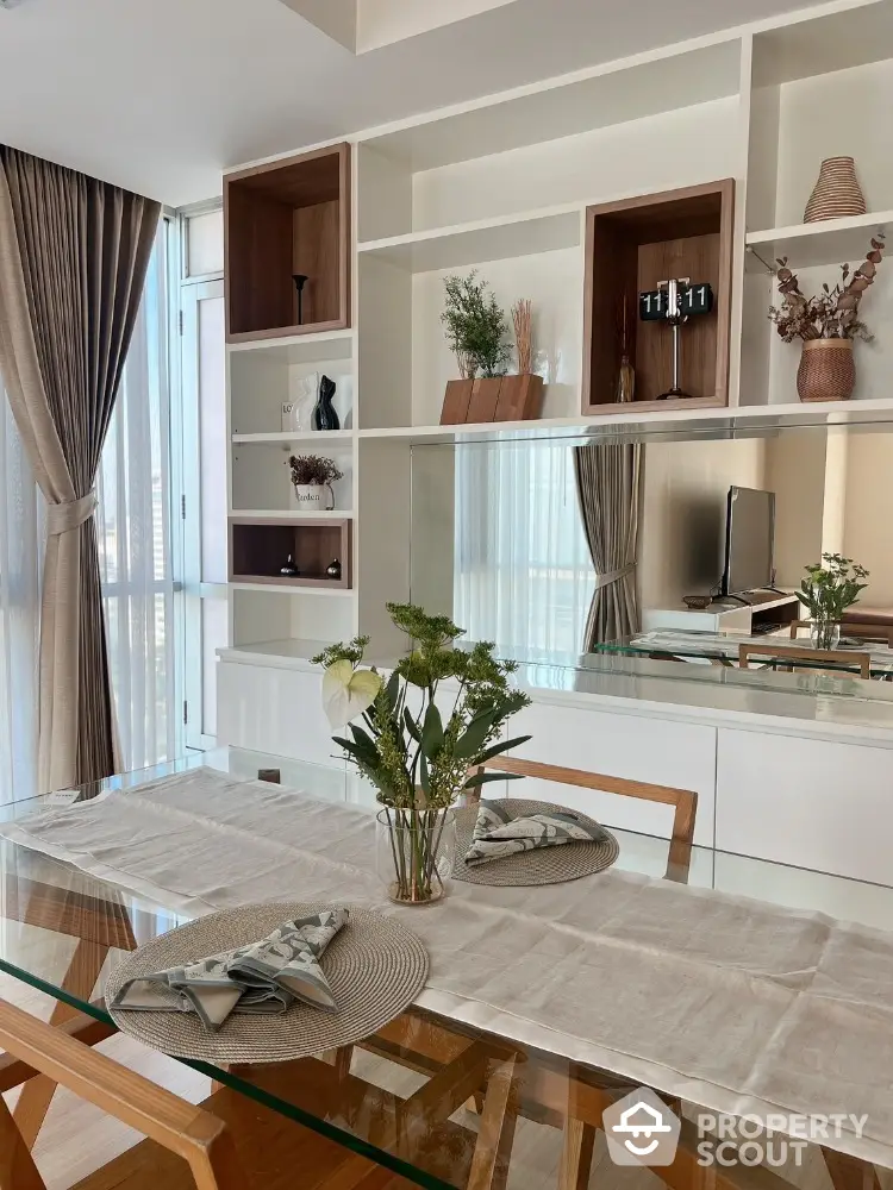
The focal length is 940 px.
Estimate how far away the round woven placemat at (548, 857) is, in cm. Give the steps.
Edges: (455, 844), (619, 845)
Actual size ≈ 27.2 cm
Size in the image = √((619 - 455)² + (845 - 844)²) = 164 px
Distance from the camera = focal length × actual size / size in the image = 940 × 27.2 / 164 = 155.9 cm
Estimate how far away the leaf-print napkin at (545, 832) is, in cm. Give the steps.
Edges: (464, 858), (607, 833)
Actual size ≈ 25.5 cm
Size in the image = √((607 - 464)² + (858 - 833)²) = 145 px
Distance from the camera = focal length × actual size / size in the image = 940 × 25.5 / 145 = 165.3 cm
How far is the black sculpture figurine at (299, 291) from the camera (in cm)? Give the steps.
Edges: (297, 273), (302, 324)
Actual size ≈ 18.8 cm
Size in the image = √((302 - 297)² + (324 - 273)²) = 51 px
Distance from the camera = focal length × actual size / size in the image = 940 × 18.8 / 51 = 346.5 cm
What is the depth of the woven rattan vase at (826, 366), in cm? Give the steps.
Edges: (825, 339), (825, 402)
Actual size ≈ 16.2 cm
Size in the image = 402 - 339 = 63 px
Distance from the camera = focal length × actual size / size in the image = 940 × 16.2 / 63 = 241.7 cm
